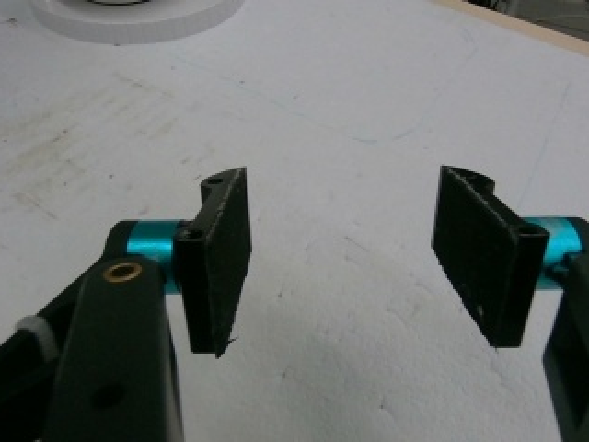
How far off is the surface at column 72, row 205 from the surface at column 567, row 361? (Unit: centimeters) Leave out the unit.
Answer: 20.5
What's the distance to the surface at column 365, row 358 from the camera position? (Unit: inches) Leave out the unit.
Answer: 6.1
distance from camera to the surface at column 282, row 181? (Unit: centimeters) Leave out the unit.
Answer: 21.1
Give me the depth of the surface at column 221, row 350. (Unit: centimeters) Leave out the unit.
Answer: 8.9
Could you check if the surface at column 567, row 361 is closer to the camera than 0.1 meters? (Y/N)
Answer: Y
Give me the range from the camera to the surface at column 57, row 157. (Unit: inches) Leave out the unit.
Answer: 8.6
